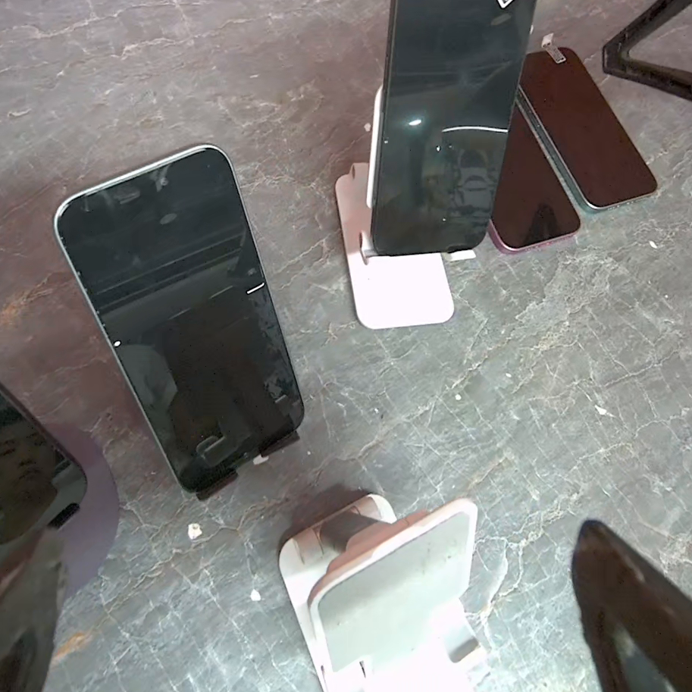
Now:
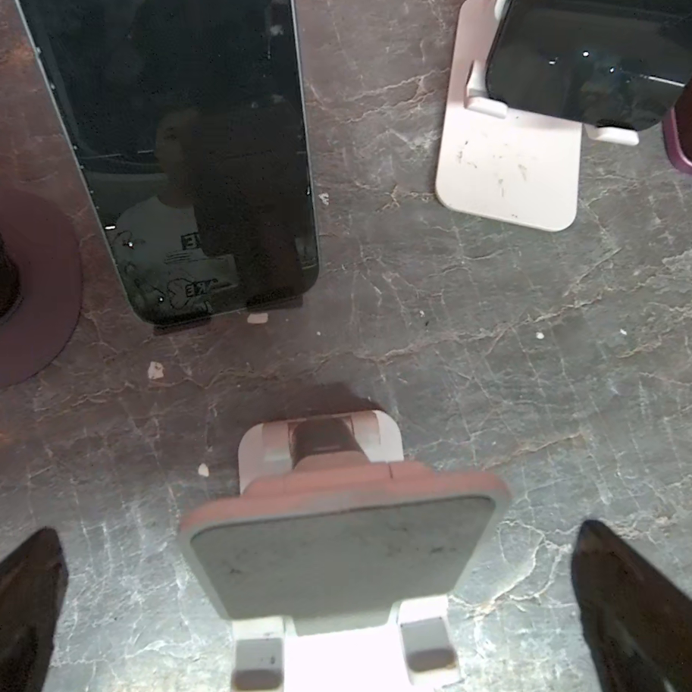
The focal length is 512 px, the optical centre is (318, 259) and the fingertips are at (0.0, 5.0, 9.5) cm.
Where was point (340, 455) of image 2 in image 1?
[370, 527]
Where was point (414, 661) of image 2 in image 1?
[454, 656]
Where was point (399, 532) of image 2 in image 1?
[427, 552]
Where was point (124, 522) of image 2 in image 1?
[205, 666]
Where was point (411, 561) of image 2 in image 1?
[437, 570]
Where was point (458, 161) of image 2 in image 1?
[367, 293]
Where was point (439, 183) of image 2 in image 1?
[359, 311]
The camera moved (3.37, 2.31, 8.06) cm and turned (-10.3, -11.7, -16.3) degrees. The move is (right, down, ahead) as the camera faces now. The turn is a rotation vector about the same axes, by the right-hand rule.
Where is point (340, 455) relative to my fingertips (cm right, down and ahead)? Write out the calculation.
Same point in image 1: (370, 527)
Lens distortion: small, but non-square pixels can throw off triangulation
Estimated depth ~ 13.3 cm
Right of the camera ~ 0.6 cm
Down from the camera ~ 4.8 cm
Offset = (right, down, depth) - fingertips = (0.6, 4.8, 13.3) - (0.0, 5.0, 9.5) = (0.6, -0.2, 3.8) cm
Between the fingers? no
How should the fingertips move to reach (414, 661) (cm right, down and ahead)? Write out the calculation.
Same point in image 1: (454, 656)
Lens distortion: small
Without the rotation = (454, 656) rotated by (10.3, 11.7, 16.3) degrees = (448, 575)
Disparity in y = 575 - 661 = -86 px
Pixels from centre = 575 - 259 = 316 px
Depth = (focal length * move down - pixels from centre * move ahead) / disparity = (512 * 2.31 - 316 * 8.06) / (-86) = (1182.72 - 2546.96) / (-86) = -1364.24 / (-86) = 15.9 cm
Right of the camera ~ 3.0 cm
Down from the camera ~ 11.7 cm
Offset = (right, down, depth) - fingertips = (3.0, 11.7, 15.9) - (0.0, 5.0, 9.5) = (3.0, 6.7, 6.4) cm
Between the fingers? no
